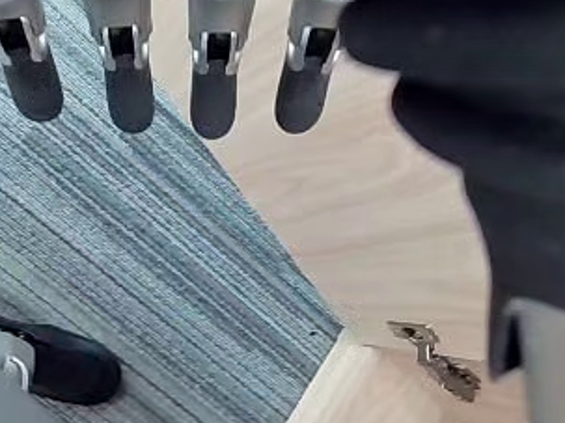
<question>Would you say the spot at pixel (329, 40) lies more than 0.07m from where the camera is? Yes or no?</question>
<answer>yes</answer>
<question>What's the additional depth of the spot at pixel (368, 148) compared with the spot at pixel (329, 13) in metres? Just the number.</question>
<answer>0.294</answer>
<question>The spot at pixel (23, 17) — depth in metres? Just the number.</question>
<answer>0.115</answer>
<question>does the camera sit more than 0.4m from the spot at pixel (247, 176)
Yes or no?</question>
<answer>yes</answer>
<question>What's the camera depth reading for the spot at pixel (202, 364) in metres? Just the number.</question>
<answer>0.624</answer>
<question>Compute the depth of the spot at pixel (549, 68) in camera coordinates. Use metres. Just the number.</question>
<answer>0.045</answer>
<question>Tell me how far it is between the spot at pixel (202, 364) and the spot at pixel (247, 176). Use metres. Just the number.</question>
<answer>0.220</answer>
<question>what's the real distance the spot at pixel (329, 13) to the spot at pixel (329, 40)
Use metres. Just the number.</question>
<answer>0.011</answer>
